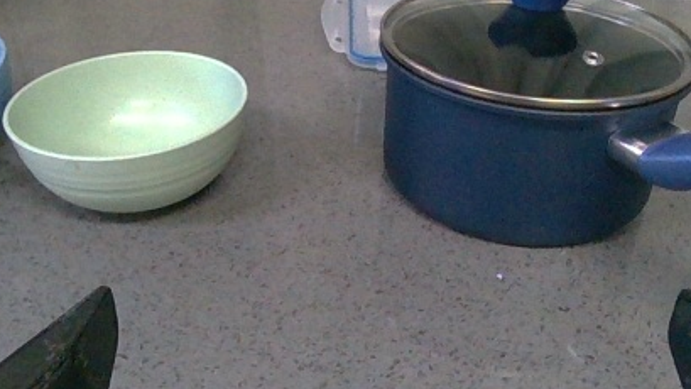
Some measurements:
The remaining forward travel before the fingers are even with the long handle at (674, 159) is 6.8 inches.
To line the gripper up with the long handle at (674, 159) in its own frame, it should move 5.6 inches to the right and 3.0 inches down.
